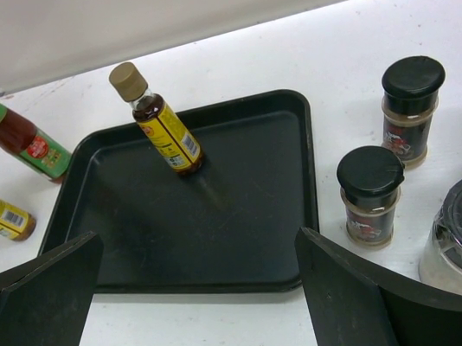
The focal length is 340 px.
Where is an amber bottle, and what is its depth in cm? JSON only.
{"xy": [157, 121], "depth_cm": 35.1}
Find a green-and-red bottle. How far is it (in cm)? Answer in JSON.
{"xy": [13, 139], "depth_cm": 43.3}
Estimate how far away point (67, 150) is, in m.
0.513
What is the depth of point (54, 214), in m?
0.454
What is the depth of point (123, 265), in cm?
39.6
